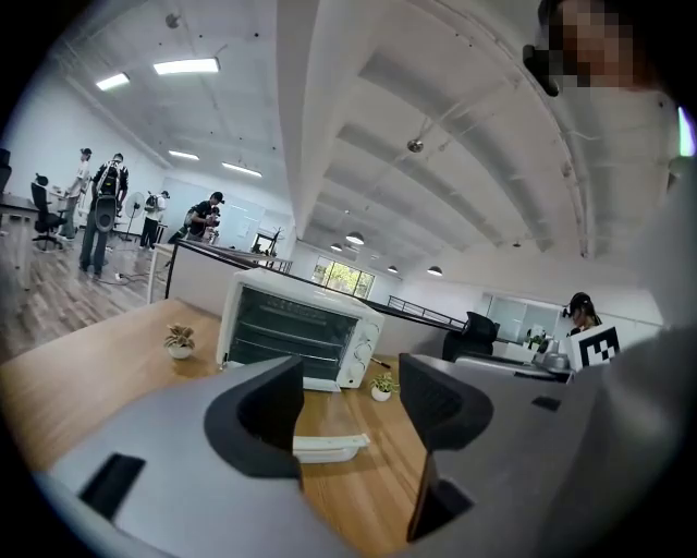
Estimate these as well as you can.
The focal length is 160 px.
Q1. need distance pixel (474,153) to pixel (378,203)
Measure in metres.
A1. 2.840

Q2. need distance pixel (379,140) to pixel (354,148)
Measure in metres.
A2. 0.549

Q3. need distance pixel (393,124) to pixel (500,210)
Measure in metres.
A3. 2.993

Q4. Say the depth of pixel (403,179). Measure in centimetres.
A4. 327.6

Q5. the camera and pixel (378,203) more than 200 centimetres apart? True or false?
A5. true

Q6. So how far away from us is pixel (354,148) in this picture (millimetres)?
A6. 2807

